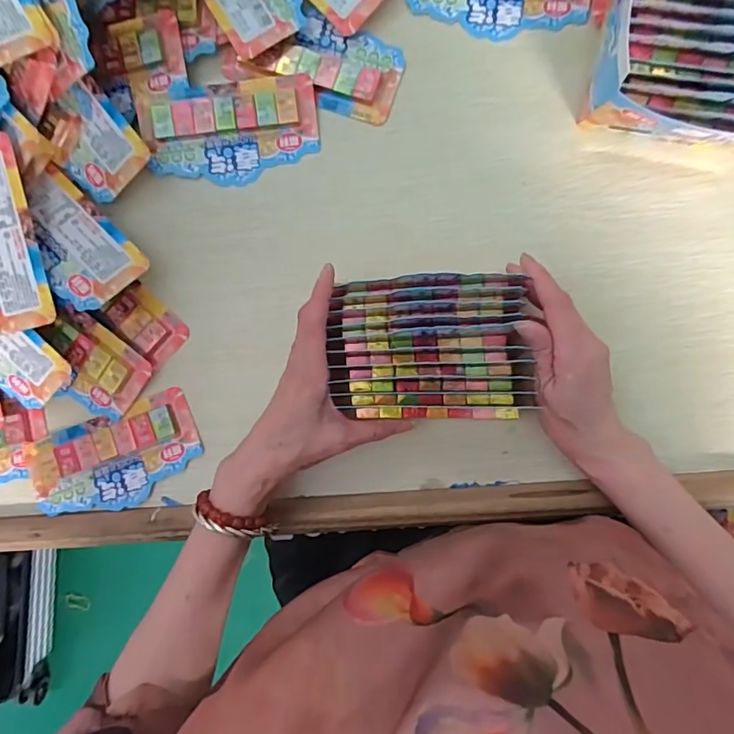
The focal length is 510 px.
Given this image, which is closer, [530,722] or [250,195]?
[530,722]

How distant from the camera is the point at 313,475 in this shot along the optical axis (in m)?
0.41

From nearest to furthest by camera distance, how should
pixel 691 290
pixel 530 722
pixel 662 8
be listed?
pixel 530 722 < pixel 662 8 < pixel 691 290

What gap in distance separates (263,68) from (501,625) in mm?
435

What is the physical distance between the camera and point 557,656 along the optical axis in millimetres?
208

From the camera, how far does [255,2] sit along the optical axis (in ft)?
1.34

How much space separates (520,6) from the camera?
0.41 metres

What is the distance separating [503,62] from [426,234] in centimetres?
15.1

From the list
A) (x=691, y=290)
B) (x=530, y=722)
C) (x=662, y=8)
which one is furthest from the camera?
(x=691, y=290)

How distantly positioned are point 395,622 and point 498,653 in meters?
0.06

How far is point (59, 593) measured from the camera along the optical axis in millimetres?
1052

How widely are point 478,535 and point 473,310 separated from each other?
16.0cm

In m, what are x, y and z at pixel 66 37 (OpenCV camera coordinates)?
(-0.224, -0.245, 0.381)

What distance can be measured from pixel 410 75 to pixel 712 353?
32.9 cm

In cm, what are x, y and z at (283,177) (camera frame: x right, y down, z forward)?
(-7.0, -15.8, 42.6)

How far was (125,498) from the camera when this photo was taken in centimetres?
42.6

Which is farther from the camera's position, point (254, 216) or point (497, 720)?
point (254, 216)

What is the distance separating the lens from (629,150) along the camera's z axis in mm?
407

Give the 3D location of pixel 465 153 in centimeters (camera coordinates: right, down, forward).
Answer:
(8.1, -17.5, 41.9)

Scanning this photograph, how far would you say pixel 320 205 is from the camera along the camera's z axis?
16.72 inches

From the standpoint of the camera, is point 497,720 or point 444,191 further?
point 444,191

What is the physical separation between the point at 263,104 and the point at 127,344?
223 mm

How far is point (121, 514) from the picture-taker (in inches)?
16.64
